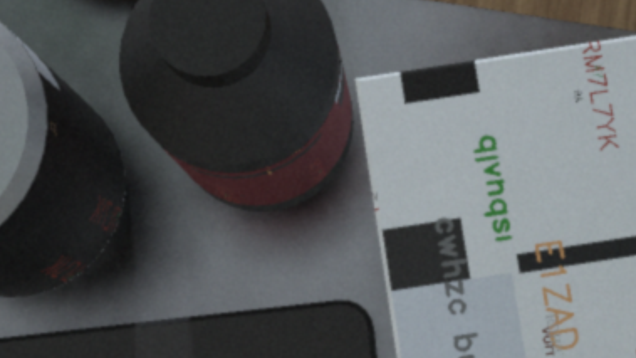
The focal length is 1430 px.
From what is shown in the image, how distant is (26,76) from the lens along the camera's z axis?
388 millimetres

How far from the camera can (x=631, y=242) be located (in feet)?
0.892

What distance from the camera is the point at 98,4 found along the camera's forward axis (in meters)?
0.504

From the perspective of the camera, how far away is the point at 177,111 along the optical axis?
0.390 m

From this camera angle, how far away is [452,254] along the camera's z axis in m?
0.274
